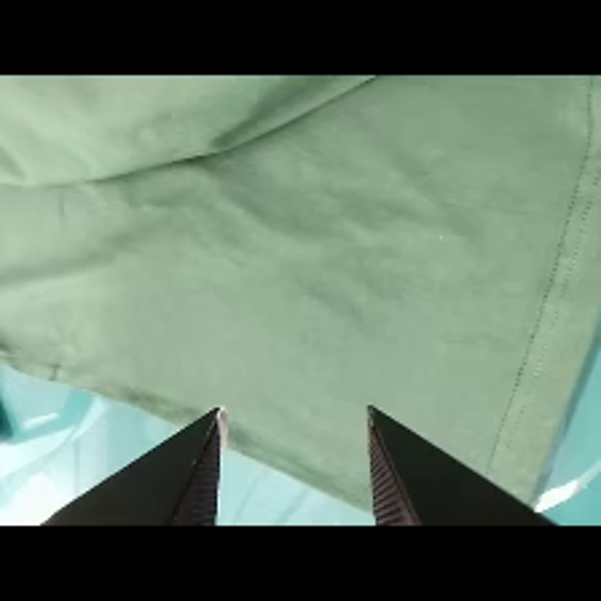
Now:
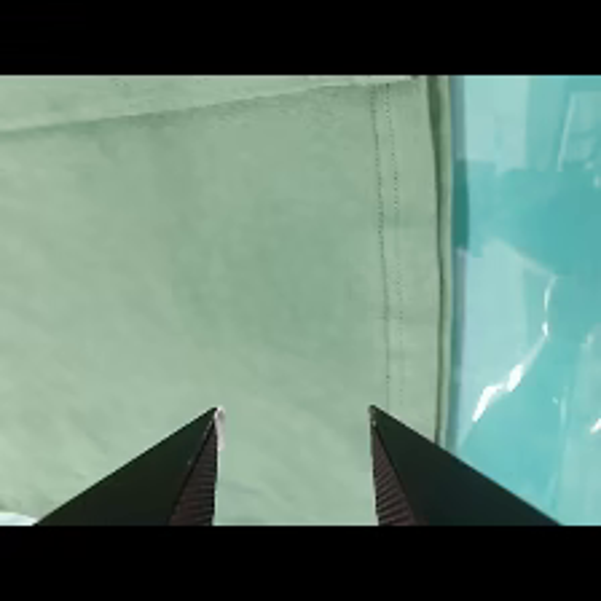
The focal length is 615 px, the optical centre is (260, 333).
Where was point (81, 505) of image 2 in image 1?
on the gripper
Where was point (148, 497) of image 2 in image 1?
on the gripper
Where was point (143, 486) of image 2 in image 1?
on the gripper
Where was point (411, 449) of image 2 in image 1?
on the gripper
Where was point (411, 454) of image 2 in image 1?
on the gripper
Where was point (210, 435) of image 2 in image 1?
on the gripper
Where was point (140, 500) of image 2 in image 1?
on the gripper
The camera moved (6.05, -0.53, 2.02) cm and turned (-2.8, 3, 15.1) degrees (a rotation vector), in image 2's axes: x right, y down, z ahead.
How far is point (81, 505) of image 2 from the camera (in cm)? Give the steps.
Same point in image 1: it moves with the camera, so can't triangulate
Depth ≈ 11.0 cm
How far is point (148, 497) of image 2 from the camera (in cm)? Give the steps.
Same point in image 1: it moves with the camera, so can't triangulate
Depth ≈ 11.3 cm
